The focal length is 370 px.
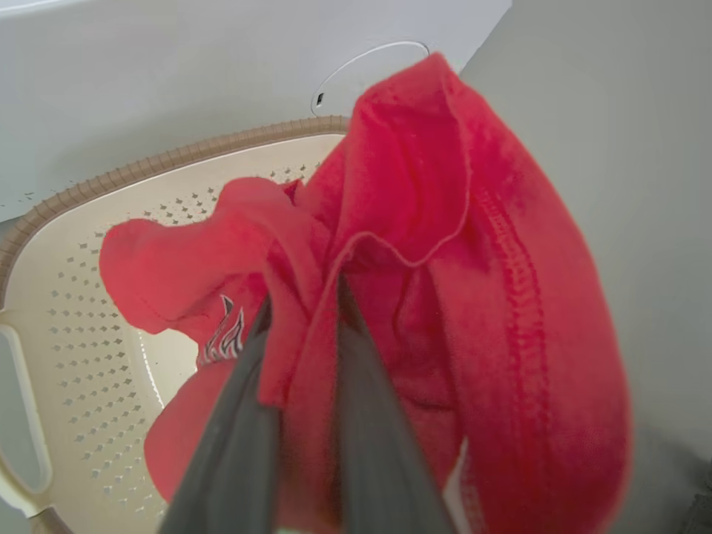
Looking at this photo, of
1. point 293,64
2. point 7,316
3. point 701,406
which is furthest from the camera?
point 701,406

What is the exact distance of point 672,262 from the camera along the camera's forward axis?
18.51 inches

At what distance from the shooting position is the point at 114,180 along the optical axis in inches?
8.54

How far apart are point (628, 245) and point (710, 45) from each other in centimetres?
37.5

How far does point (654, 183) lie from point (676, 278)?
0.121 meters

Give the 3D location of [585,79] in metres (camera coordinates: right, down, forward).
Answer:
(0.305, -0.250, 0.503)

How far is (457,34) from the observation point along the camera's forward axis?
0.297 m

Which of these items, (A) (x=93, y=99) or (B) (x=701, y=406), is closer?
(A) (x=93, y=99)

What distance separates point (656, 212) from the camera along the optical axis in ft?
1.572

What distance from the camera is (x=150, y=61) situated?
206mm

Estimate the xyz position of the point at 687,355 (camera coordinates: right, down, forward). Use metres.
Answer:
(0.386, 0.104, 0.454)

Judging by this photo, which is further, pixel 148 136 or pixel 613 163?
pixel 613 163

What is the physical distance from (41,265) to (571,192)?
532 millimetres

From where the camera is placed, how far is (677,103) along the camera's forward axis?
0.519 m

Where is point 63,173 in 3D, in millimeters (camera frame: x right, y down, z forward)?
(-249, -80, 281)

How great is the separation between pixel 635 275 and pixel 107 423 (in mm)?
556

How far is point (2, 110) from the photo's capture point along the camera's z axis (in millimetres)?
195

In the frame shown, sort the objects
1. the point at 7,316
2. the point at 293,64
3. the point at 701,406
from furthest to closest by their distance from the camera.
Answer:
the point at 701,406
the point at 293,64
the point at 7,316

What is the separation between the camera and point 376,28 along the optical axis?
0.255m

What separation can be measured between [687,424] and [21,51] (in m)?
0.685

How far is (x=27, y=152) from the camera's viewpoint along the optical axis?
0.787 feet

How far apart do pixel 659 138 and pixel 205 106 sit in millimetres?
567
